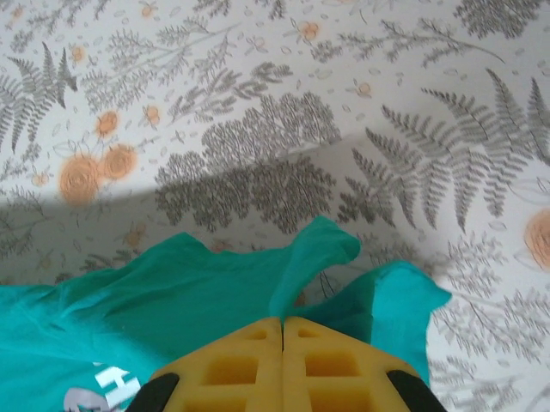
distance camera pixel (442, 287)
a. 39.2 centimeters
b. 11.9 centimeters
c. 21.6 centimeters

c

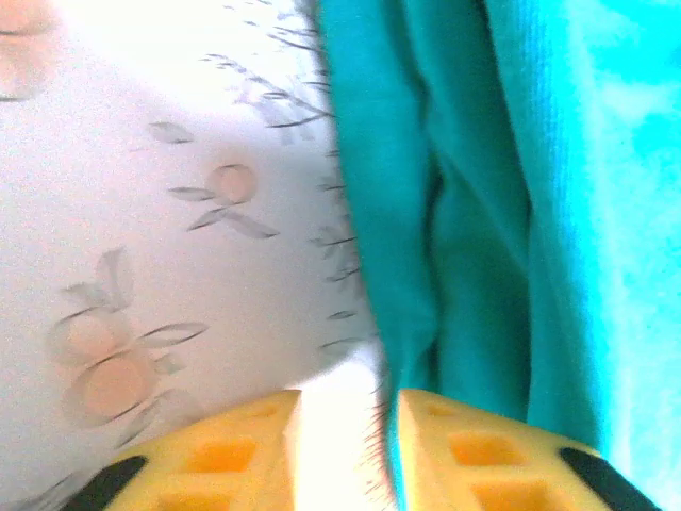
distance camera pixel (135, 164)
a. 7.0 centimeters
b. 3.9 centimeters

a

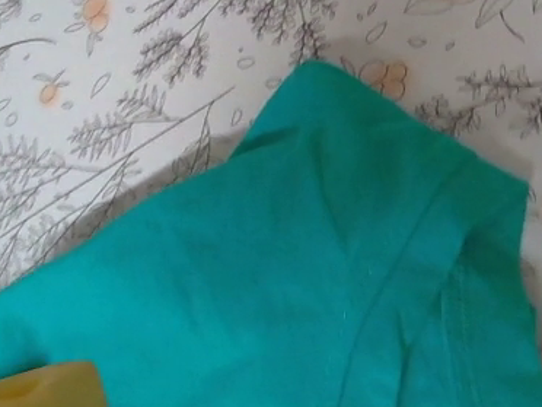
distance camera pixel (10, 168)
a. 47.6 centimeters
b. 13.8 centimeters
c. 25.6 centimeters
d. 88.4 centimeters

c

